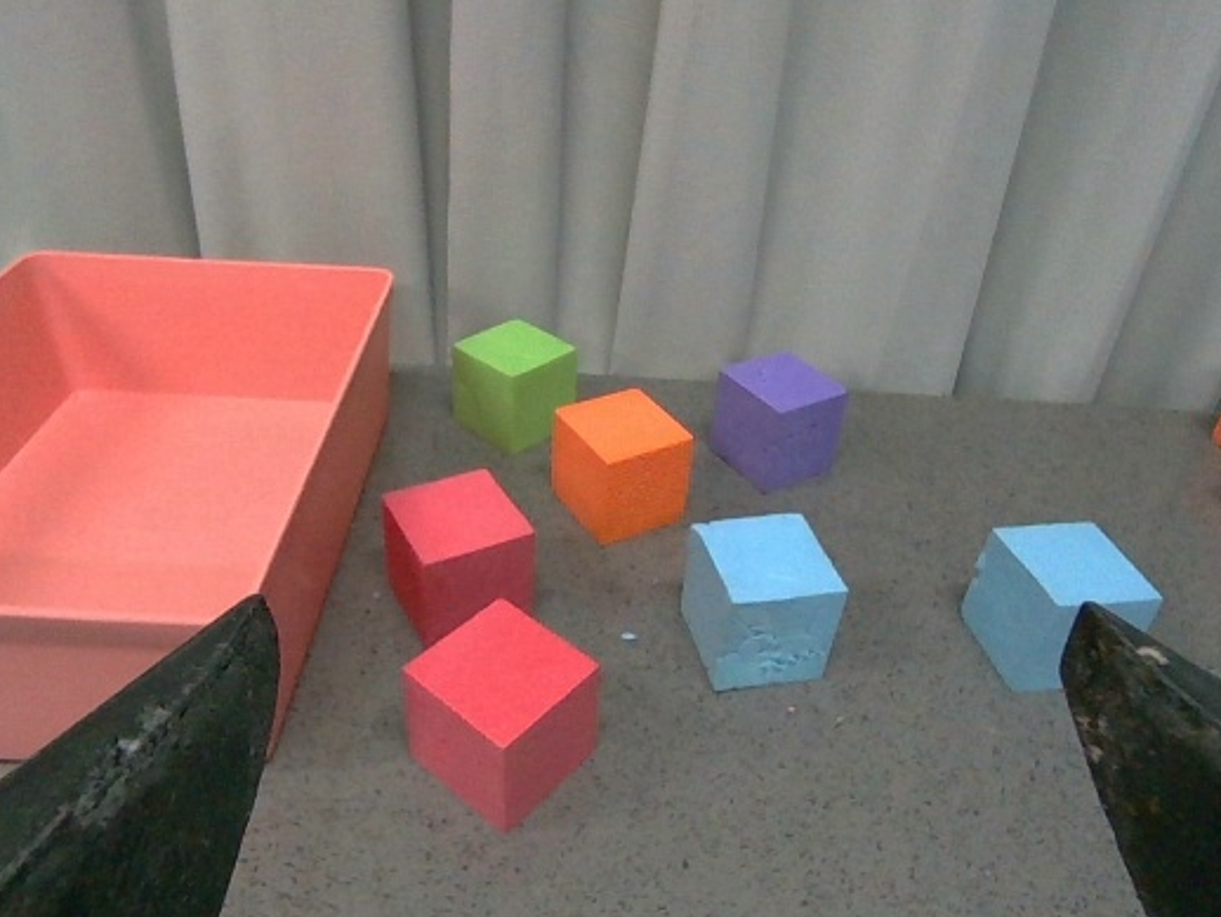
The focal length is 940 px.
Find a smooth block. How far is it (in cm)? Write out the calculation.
Position in the image: (500, 701)
Opposite edges: (433, 775), (567, 642)
Size in the image = √((567 - 433)² + (775 - 642)²) = 189 px
Physical size ≈ 8.1 cm
Depth = focal length × physical size / size in the image = 940 × 8.1 / 189 = 40.3 cm
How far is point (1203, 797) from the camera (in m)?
0.079
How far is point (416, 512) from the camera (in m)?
0.474
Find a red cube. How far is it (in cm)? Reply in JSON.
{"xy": [460, 543], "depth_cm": 45.6}
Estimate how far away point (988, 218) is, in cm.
64.8
